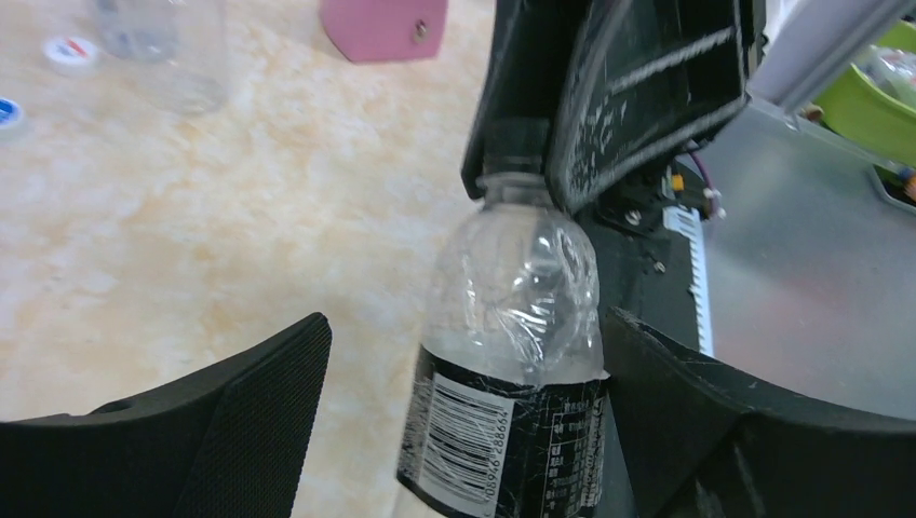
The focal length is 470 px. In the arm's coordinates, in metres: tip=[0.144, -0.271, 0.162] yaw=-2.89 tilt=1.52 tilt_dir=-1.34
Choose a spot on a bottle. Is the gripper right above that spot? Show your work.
Bottle: at (513, 314)
Spot straight below the gripper: (465, 319)
Error right in the picture: about 0.006 m
Error up in the picture: about -0.013 m
Picture right, in the arm's axes = (cos(yaw), sin(yaw)) = (cos(-2.89), sin(-2.89)) = (-0.969, -0.249)
Picture up, in the arm's axes = (-sin(yaw), cos(yaw)) = (0.249, -0.969)
Move = error right * picture right + error up * picture up = 0.006 * (-0.969, -0.249) + (-0.013) * (0.249, -0.969) = (-0.009, 0.011) m
New position = tip + move = (0.144, -0.271) + (-0.009, 0.011) = (0.135, -0.260) m
Length of the move = sqrt((-0.009)^2 + 0.011^2) = 0.014 m
Lined up (within 0.02 m)? 0.014 < 0.02, so yes
